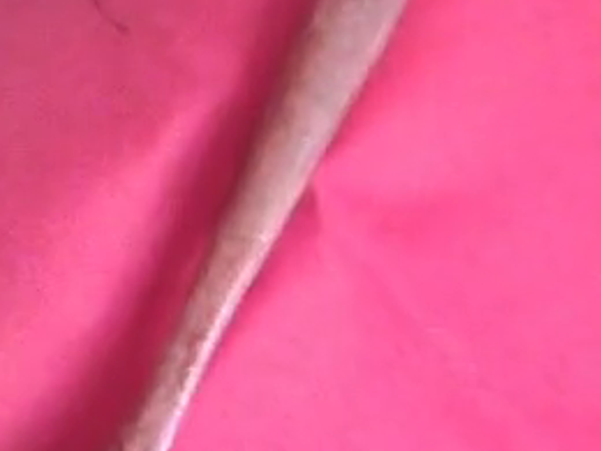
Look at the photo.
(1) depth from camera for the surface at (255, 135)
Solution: Approximately 0.200 m
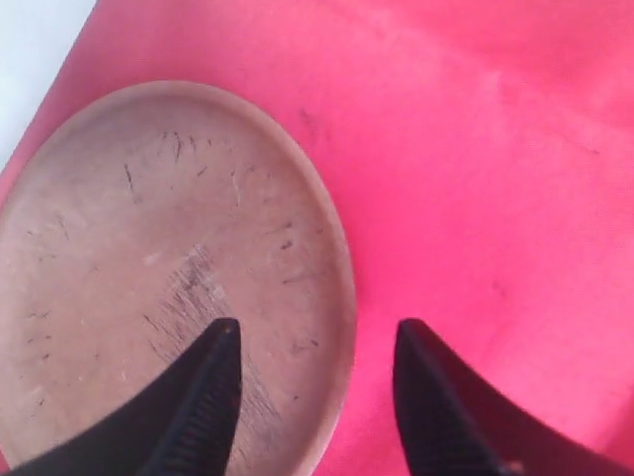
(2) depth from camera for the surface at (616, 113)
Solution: Approximately 0.122 m
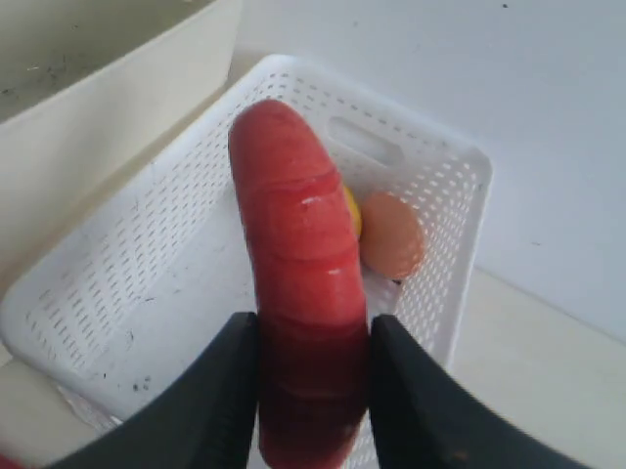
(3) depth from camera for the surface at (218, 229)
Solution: Approximately 0.300 m
